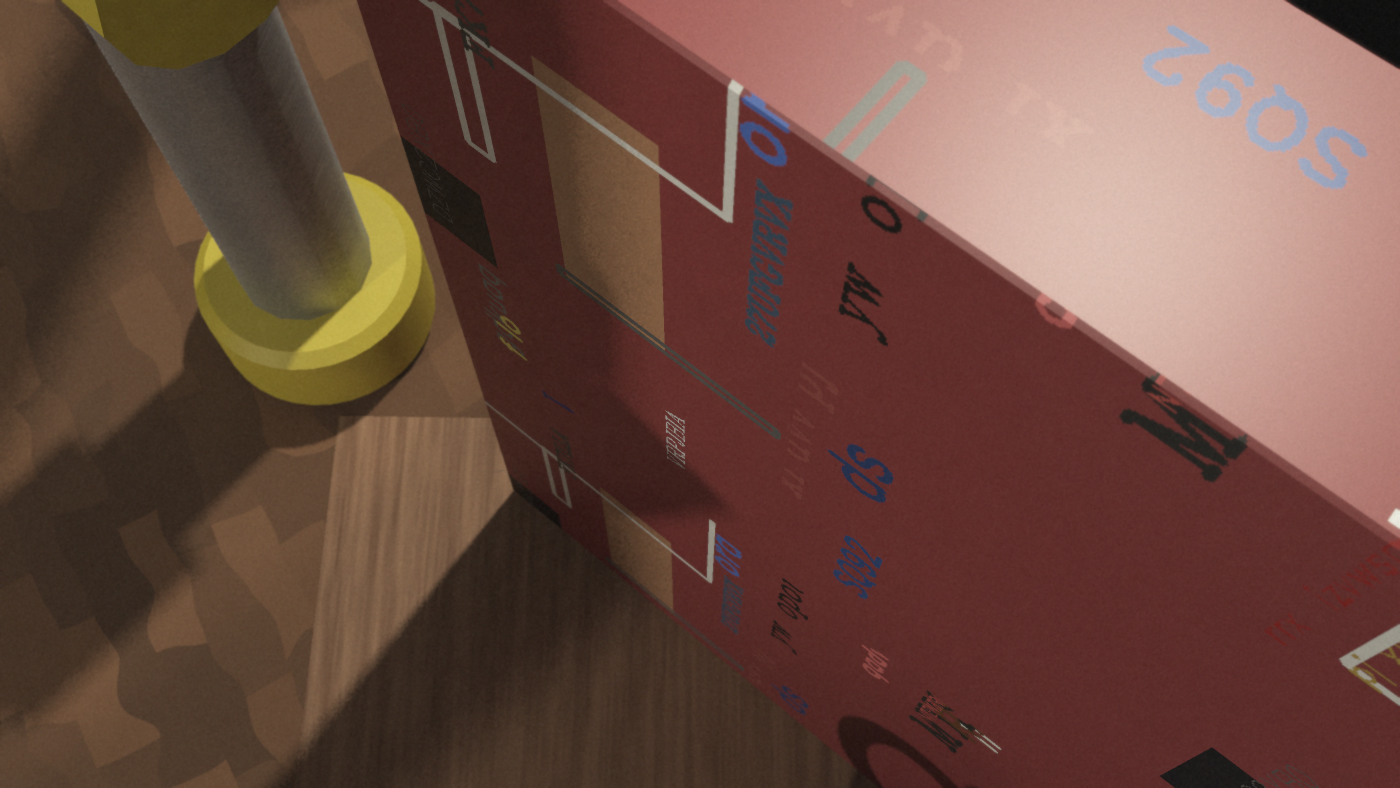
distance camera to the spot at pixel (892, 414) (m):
0.221
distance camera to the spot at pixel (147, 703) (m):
0.434
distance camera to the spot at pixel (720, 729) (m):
0.432
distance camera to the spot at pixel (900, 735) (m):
0.363
